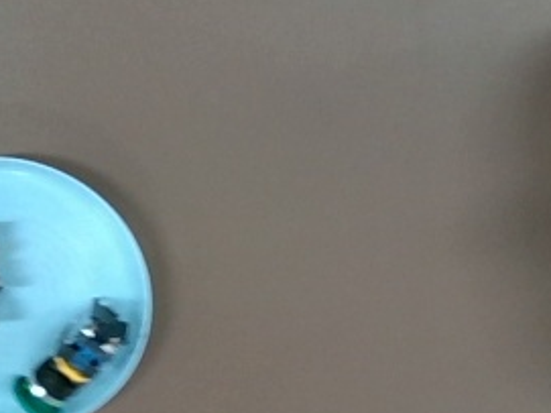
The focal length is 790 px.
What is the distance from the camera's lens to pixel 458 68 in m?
0.50

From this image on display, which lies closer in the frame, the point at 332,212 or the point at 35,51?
the point at 35,51

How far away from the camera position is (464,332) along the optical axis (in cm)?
53.6

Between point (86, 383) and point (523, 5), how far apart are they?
0.36m

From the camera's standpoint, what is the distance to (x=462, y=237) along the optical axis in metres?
0.52

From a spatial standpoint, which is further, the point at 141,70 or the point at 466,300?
the point at 466,300

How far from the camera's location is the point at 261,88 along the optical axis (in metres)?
0.49

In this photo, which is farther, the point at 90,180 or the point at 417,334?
the point at 417,334

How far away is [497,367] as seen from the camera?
0.54m

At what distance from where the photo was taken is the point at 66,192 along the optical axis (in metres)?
0.49

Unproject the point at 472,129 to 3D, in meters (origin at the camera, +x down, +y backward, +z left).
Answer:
(-0.048, -0.507, -0.123)

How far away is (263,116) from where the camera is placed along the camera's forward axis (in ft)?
1.62

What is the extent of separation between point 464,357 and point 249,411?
15.0 centimetres

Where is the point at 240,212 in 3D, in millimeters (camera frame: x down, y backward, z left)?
(4, -506, 23)

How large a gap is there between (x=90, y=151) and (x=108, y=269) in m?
0.08

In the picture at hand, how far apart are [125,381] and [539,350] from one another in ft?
0.91

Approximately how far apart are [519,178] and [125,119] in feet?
0.83

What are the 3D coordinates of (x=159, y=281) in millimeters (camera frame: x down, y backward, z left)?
(49, -511, 76)

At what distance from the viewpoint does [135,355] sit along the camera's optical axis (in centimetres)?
49.7

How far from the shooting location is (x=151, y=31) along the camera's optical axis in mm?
477

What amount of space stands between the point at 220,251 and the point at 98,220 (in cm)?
8.1
